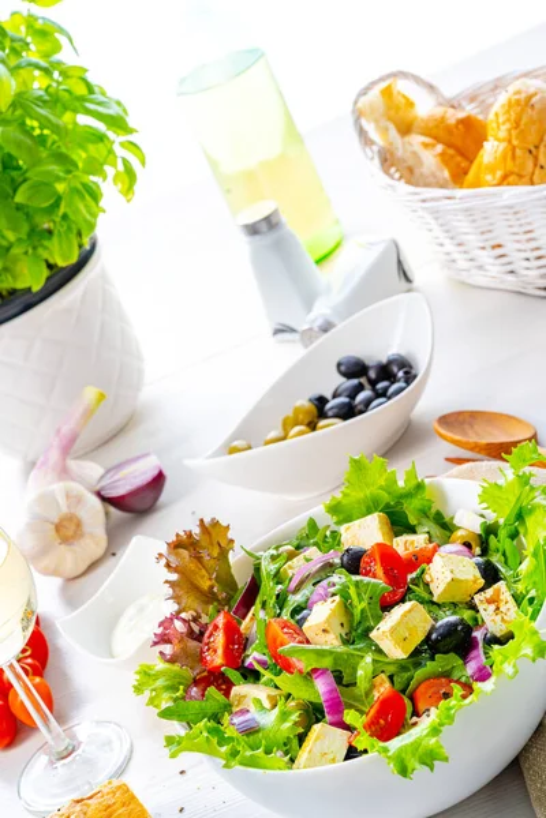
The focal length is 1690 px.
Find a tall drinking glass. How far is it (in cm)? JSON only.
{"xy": [258, 146], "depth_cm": 127.5}
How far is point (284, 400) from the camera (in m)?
1.129
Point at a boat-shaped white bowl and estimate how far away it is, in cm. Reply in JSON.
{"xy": [321, 375], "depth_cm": 113.9}
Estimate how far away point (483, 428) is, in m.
1.026
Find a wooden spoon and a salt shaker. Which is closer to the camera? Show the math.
Wooden spoon: at (485, 431), depth ~ 102.3 cm
Salt shaker: at (280, 265), depth ~ 123.0 cm
Comparison: 102.3 < 123.0
Answer: wooden spoon
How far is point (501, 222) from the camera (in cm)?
108.7
